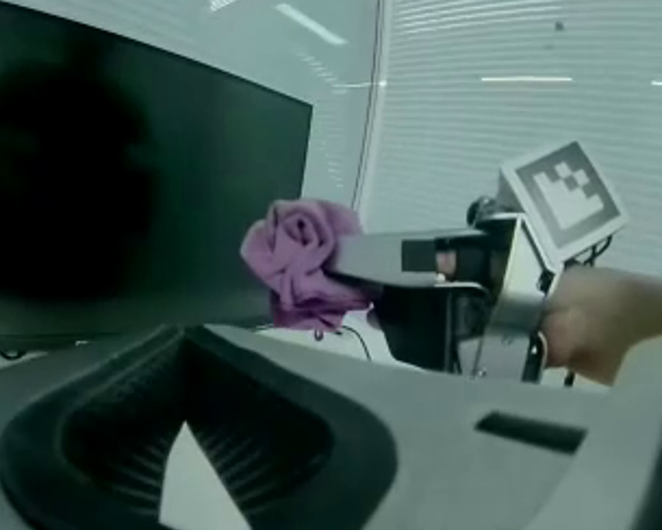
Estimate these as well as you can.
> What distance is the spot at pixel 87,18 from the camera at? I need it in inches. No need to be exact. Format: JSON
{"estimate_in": 12}
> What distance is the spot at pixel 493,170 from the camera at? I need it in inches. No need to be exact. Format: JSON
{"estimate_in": 33}
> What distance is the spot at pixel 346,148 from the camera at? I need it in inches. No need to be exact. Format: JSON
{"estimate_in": 36}
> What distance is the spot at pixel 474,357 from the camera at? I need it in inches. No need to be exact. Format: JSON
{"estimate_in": 8}
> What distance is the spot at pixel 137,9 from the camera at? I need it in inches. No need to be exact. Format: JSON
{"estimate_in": 14}
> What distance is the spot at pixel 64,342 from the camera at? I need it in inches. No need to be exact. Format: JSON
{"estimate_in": 11}
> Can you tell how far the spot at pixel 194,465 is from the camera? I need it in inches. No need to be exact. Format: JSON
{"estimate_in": 14}
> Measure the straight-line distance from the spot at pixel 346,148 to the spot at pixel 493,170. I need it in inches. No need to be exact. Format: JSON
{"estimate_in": 15}
